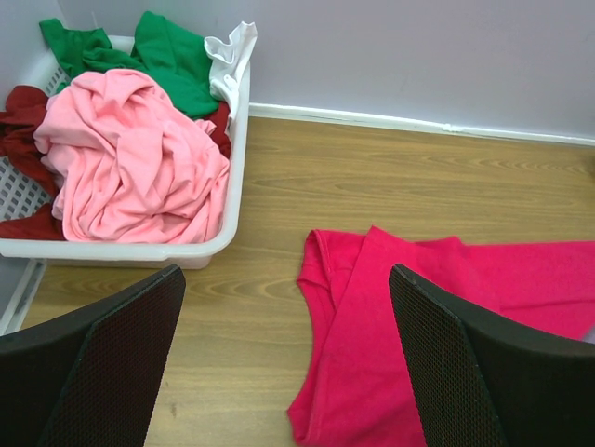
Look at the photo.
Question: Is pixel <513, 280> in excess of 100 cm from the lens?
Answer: No

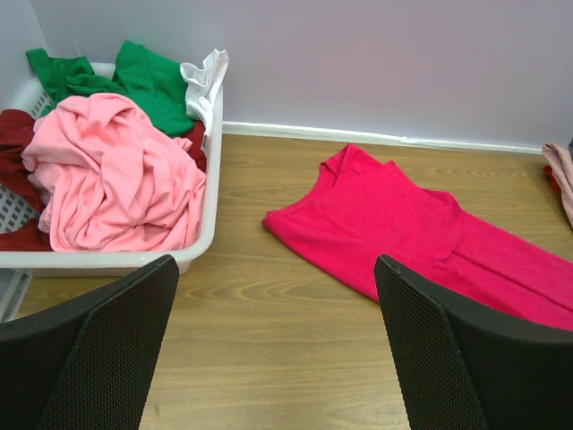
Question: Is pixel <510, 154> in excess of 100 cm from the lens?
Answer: No

